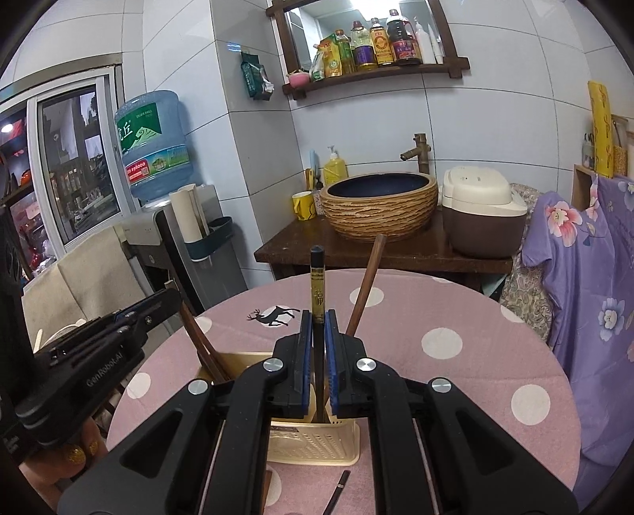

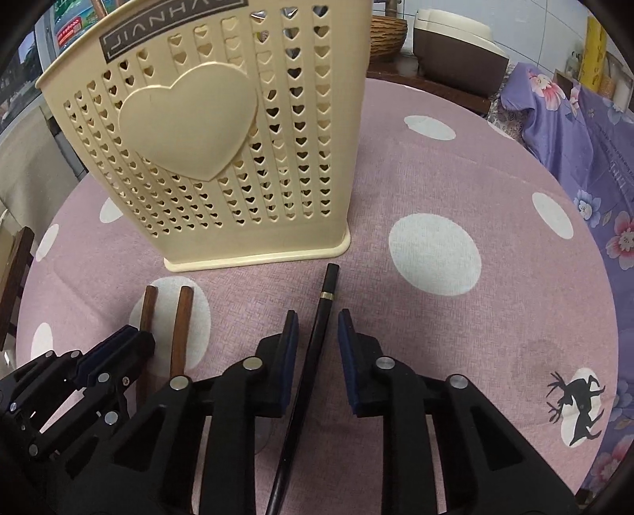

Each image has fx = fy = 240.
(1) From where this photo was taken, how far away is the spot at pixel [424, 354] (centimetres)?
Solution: 11.5 centimeters
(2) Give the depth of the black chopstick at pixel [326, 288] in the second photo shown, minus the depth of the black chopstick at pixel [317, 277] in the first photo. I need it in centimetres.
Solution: 2.1 centimeters
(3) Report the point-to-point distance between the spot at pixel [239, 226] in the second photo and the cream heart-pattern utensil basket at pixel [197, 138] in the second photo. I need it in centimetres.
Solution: 5.6 centimeters
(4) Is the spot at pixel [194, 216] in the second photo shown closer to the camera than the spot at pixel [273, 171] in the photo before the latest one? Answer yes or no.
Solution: yes
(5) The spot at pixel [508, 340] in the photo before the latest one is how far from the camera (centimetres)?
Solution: 29.0 centimeters
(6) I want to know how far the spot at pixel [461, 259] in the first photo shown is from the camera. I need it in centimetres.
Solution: 52.3 centimeters
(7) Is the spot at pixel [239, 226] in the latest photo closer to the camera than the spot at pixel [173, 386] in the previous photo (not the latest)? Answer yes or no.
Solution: yes
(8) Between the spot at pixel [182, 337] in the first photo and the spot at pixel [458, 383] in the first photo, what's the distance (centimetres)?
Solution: 54.1 centimeters
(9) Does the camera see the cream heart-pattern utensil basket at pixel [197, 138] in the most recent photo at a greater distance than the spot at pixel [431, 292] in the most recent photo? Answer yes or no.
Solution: no
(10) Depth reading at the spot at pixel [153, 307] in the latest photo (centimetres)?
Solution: 13.4 centimeters
